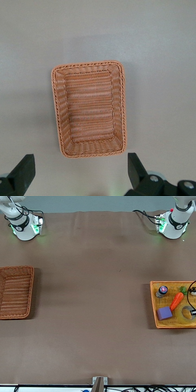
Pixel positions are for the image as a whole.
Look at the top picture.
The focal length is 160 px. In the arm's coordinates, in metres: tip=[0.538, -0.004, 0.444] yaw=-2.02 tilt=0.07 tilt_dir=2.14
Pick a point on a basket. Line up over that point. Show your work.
Basket: pixel (55, 106)
Going straight down, the gripper lands at: (92, 93)
Gap right in the picture ≈ -0.125 m
Gap up in the picture ≈ -0.033 m
Picture right, in the arm's axes = (cos(yaw), sin(yaw)) = (cos(-2.02), sin(-2.02)) = (-0.434, -0.901)
Picture up, in the arm's axes = (-sin(yaw), cos(yaw)) = (0.901, -0.434)
Move = gap right * picture right + gap up * picture up = -0.125 * (-0.434, -0.901) + (-0.033) * (0.901, -0.434) = (0.025, 0.127) m
Target = tip + move = (0.538, -0.004) + (0.025, 0.127) = (0.563, 0.123) m
Length of the move = sqrt(0.025^2 + 0.127^2) = 0.129 m
Lined up already (within 0.02 m)? 0.129 >= 0.02, so no
